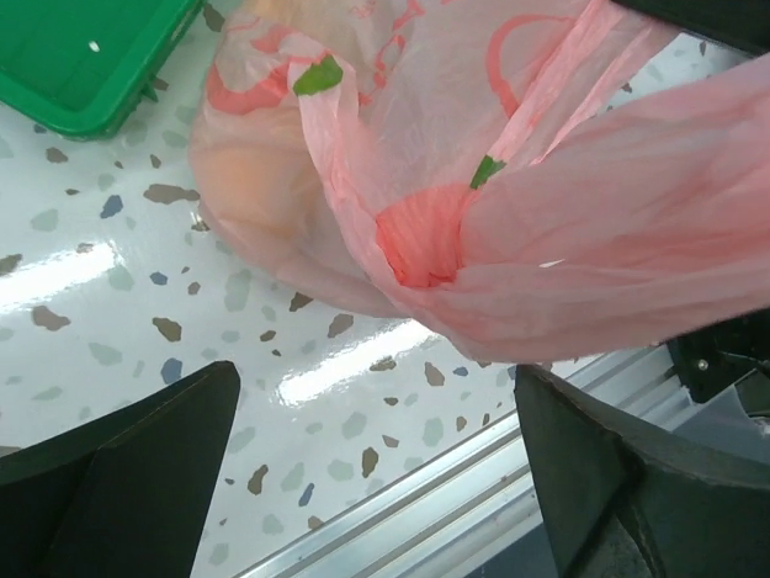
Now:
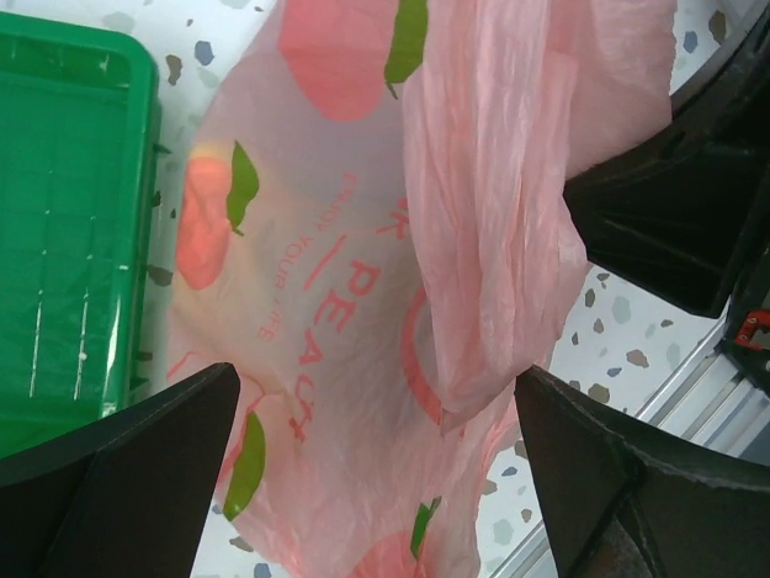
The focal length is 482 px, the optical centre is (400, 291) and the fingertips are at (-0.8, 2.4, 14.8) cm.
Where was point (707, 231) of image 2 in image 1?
out of view
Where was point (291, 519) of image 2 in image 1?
[346, 149]
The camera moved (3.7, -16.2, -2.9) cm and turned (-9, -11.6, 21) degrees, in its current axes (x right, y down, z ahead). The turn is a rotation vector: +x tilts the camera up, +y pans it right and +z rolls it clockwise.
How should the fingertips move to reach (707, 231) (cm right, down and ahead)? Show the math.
Same point in image 1: out of view, so can't triangulate
Depth ≈ 14.6 cm
Right of the camera = (x − centre x) × depth / focal length = (707 − 400) × 14.6 / 482 = 9.3 cm
Down from the camera = (y − centre y) × depth / focal length = (231 − 291) × 14.6 / 482 = -1.8 cm
From the fingertips = (right, down, depth) − fingertips = (9.3, -1.8, 14.6) − (-0.8, 2.4, 14.8) = (10.1, -4.2, -0.2) cm
Between the fingers? no
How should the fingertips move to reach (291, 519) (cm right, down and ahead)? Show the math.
Same point in image 1: (346, 149)
Lens distortion: small
With the camera's turn undone = (346, 149) rotated by (9, 11.6, -21) degrees = (378, 79)
Parallax in y = 79 − 519 = -440 px
Pixels from centre = 79 − 291 = -212 px
Depth = (focal length × move down − pixels from centre × move ahead) / parallax = (482 × (-16.2) − (-212) × (-2.9)) / (-440) = (-7808.4 − 614.8) / (-440) = -8423.2 / (-440) = 19.1 cm
Right of the camera = (x − centre x) × depth / focal length = (291 − 400) × 19.1 / 482 = -4.3 cm
Down from the camera = (y − centre y) × depth / focal length = (519 − 291) × 19.1 / 482 = 9.0 cm
From the fingertips = (right, down, depth) − fingertips = (-4.3, 9.0, 19.1) − (-0.8, 2.4, 14.8) = (-3.5, 6.6, 4.3) cm
Between the fingers? no
